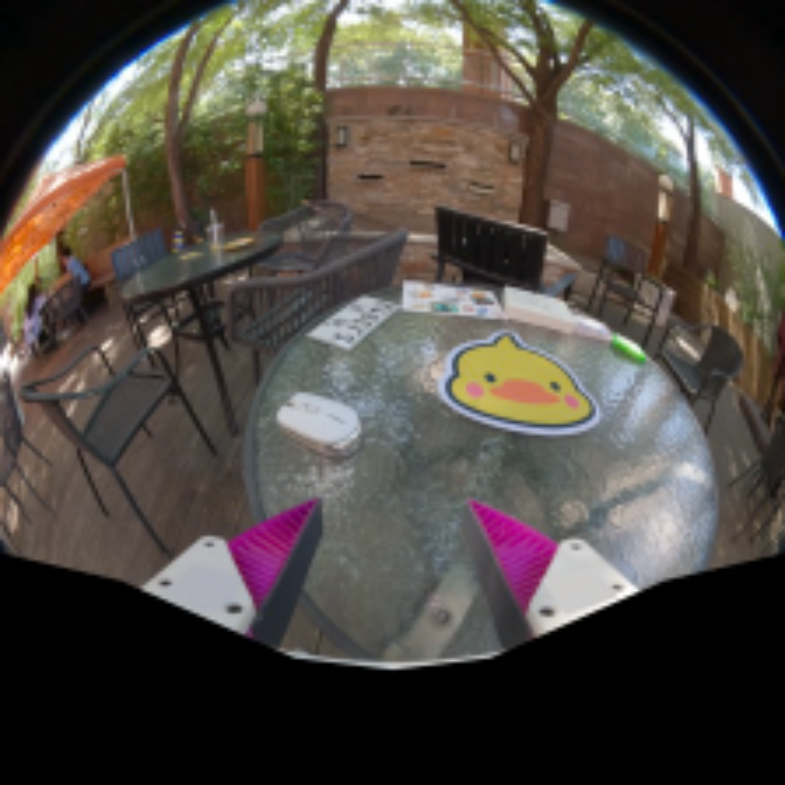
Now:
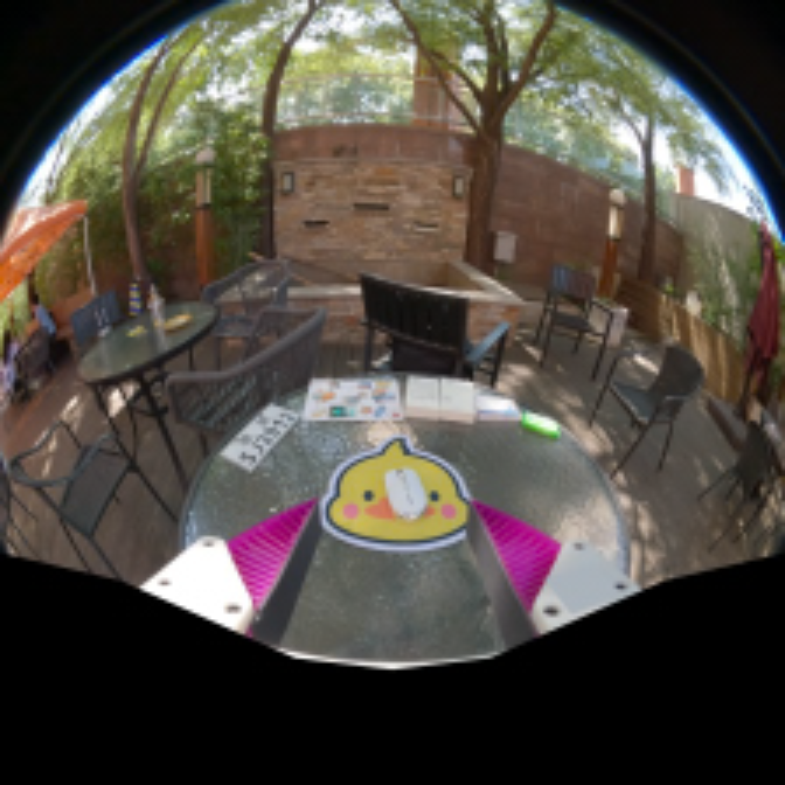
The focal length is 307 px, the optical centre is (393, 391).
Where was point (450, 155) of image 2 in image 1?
[505, 123]
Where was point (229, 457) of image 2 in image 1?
[320, 337]
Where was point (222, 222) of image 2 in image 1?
[274, 171]
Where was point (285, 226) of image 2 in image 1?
[339, 177]
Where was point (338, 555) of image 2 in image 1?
[466, 433]
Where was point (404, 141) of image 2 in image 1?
[460, 106]
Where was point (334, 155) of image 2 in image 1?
[389, 114]
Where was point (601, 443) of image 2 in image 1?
hidden
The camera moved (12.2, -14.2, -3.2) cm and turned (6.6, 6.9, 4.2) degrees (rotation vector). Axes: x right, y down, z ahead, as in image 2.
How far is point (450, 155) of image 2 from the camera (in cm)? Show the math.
Match in image 1: (505, 123)
Lens distortion: too large to triangulate
Depth by eye ≈ 318.2 cm
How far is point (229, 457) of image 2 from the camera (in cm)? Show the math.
Match in image 1: (320, 337)
Lens distortion: too large to triangulate
Depth by eye ≈ 49.5 cm
